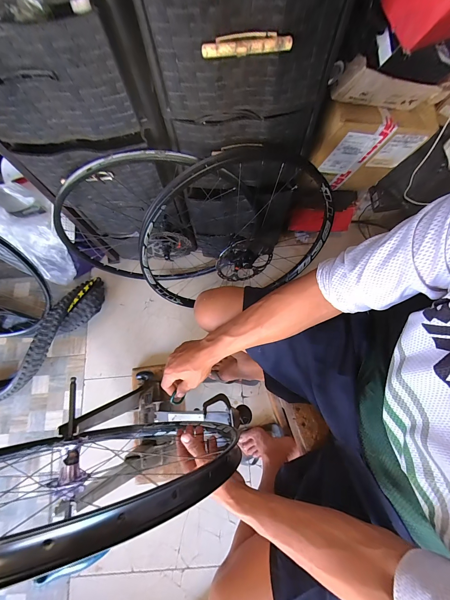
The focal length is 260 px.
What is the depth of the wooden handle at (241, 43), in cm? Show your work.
Opposite edges: (200, 49), (293, 39)
True size ≈ 14.6 cm
Size in pixels = sqrt((293 - 200)^2 + (49 - 39)^2) = 94 px
Depth = focal length * true size / size in pixels = 260 * 14.6 / 94 = 40.4 cm
